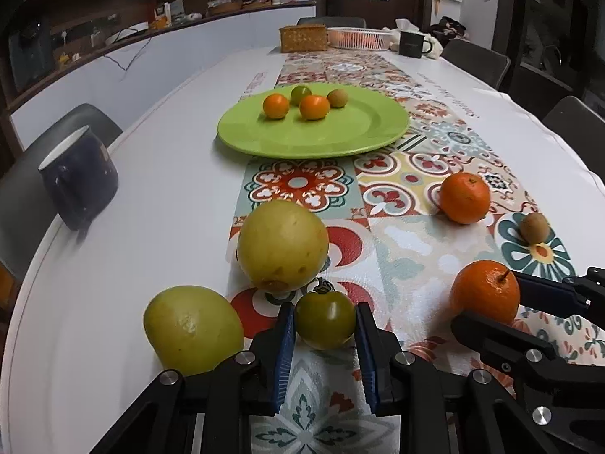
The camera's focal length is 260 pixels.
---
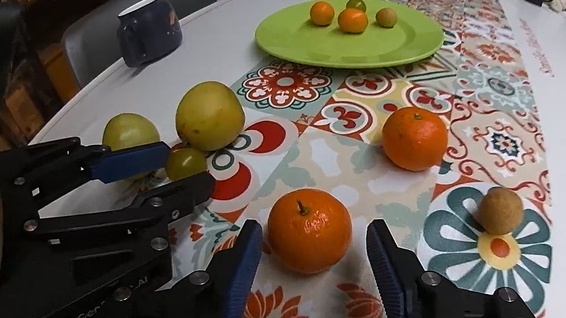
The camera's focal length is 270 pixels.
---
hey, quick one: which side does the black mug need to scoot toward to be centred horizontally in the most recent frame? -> Right
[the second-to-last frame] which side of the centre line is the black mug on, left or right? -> Right
